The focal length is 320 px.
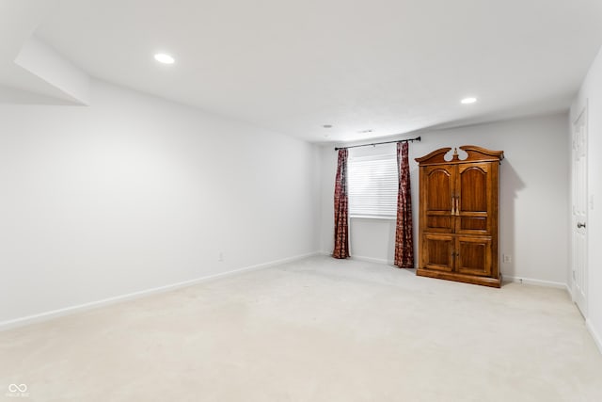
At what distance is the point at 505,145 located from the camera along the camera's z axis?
469 centimetres

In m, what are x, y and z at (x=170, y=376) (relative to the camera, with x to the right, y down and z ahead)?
(-0.85, 1.14, 2.07)

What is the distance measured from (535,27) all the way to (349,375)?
107 inches

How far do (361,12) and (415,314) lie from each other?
2752 millimetres

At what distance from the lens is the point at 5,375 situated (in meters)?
2.07

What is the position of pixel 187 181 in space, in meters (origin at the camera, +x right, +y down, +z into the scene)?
(-1.50, -0.26, 4.21)

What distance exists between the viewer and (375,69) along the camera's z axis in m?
2.96

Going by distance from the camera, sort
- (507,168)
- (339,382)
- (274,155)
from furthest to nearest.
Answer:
(274,155) > (507,168) > (339,382)

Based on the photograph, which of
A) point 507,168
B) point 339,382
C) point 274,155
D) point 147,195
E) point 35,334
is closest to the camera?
point 339,382

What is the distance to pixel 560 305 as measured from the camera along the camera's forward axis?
3.55 m

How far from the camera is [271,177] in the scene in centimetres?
558

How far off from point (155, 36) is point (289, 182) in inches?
149

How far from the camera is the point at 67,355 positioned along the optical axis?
2.34 m

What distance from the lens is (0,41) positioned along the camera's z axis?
2049mm

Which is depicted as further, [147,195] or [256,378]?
[147,195]

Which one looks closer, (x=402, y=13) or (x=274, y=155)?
(x=402, y=13)

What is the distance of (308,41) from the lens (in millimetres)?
2465

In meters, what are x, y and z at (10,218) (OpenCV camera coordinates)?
(-2.59, 0.16, 2.83)

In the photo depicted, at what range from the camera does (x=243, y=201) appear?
5.03m

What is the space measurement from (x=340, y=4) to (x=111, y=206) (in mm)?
3021

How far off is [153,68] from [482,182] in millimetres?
4261

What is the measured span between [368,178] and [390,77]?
10.3 feet
